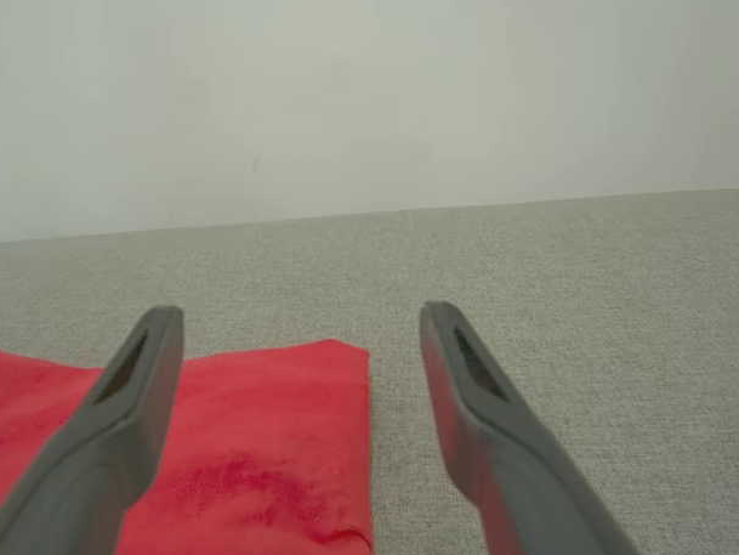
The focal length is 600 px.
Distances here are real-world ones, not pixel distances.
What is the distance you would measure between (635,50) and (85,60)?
1.826ft

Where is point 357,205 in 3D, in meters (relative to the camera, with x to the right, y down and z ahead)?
(-0.014, -0.081, 0.674)

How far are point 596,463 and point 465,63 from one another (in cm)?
47.0

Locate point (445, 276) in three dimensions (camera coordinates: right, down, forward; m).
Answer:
(0.046, -0.001, 0.366)

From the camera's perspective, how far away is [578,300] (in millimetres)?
335

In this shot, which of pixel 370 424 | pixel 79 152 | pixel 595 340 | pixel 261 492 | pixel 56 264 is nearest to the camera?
pixel 261 492

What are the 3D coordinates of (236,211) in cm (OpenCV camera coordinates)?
(-15.5, -7.7, 68.1)

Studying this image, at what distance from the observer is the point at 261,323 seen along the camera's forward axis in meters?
0.33

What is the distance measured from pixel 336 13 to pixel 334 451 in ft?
1.62

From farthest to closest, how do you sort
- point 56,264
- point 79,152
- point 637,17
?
point 79,152
point 637,17
point 56,264

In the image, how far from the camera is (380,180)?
663mm

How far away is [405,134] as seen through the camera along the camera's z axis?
0.64 m

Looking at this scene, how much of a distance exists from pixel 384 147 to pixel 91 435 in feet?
1.95

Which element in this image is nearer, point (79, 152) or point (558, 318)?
point (558, 318)

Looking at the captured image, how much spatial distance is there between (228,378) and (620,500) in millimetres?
160

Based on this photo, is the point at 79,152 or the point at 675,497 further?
the point at 79,152

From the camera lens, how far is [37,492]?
6.7 centimetres

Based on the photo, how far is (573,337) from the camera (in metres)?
0.30

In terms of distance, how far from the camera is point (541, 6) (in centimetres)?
58.6

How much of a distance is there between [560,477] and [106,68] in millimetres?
670

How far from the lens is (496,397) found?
0.289ft

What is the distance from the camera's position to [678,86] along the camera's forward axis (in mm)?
613
